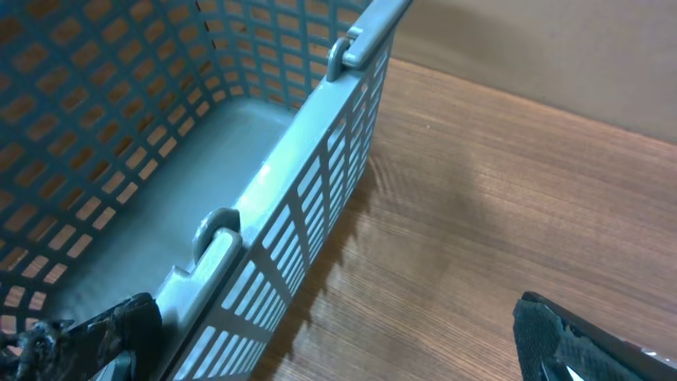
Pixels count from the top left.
In the left-right direction, the basket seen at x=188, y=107 is displaced from the claw by 0.196 meters to the left.
The gripper's remaining advance to be level with the basket is 0.373 meters.
